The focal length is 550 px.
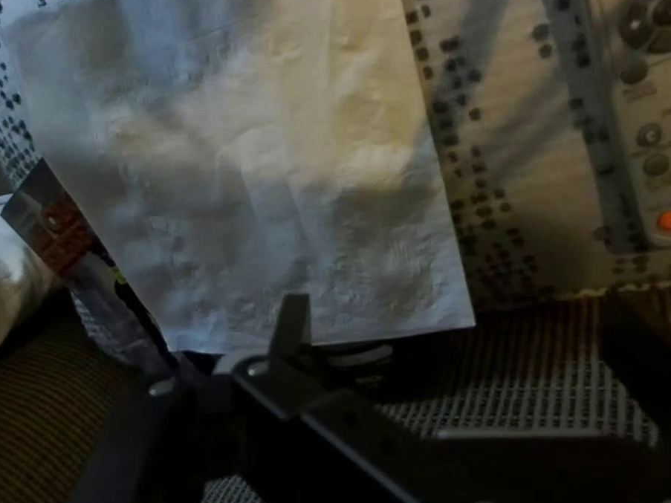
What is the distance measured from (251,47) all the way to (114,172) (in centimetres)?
8.4

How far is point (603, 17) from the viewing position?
15.9 cm

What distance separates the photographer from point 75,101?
0.232 meters

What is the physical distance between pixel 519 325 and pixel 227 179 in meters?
0.151

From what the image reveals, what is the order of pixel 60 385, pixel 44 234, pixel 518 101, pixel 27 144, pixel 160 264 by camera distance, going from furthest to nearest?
pixel 60 385 > pixel 27 144 > pixel 44 234 > pixel 160 264 > pixel 518 101

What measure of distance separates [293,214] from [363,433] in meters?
0.147

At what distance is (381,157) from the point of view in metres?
0.208

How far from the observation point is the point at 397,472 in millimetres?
78

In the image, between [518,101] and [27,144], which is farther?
[27,144]

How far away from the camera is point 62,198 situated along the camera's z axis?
0.268 metres

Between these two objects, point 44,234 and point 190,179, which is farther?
point 44,234

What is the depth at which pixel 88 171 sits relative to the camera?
0.243 m

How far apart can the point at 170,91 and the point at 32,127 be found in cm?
6.7

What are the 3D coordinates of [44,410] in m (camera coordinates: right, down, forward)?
(-0.219, 0.120, 0.421)

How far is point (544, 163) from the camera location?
197mm

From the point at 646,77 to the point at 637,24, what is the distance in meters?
0.016

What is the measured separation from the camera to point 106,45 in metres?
0.222

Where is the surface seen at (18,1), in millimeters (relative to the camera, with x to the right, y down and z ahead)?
(-171, -136, 303)

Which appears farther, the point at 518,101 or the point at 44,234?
the point at 44,234

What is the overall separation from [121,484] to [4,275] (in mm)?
420

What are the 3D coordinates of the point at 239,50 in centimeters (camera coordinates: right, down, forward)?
(-3.6, -7.6, 20.8)

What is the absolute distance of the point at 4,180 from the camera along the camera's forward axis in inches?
23.06

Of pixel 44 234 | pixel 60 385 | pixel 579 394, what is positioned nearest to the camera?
pixel 579 394
